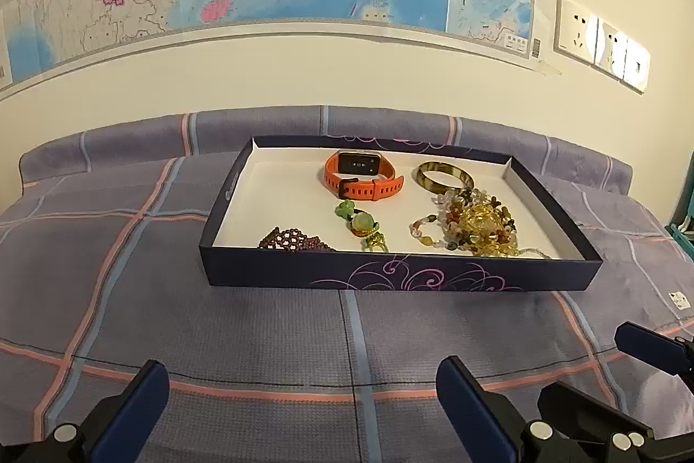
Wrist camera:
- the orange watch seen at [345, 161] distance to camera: 30.9 cm
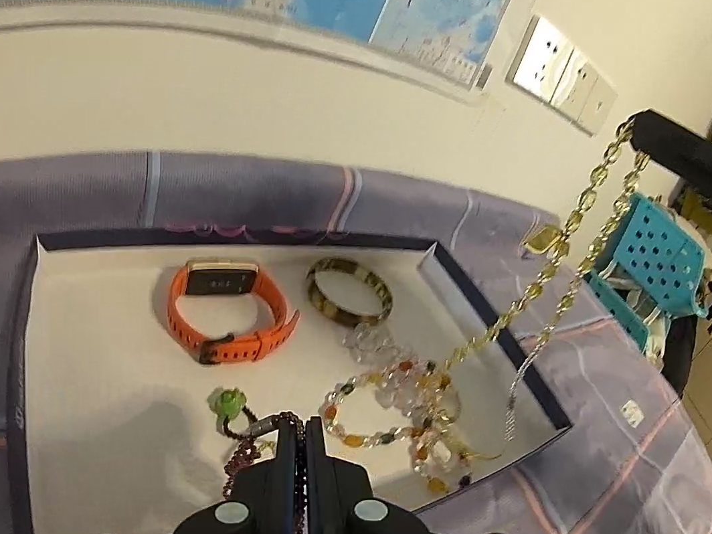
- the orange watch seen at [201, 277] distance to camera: 22.6 cm
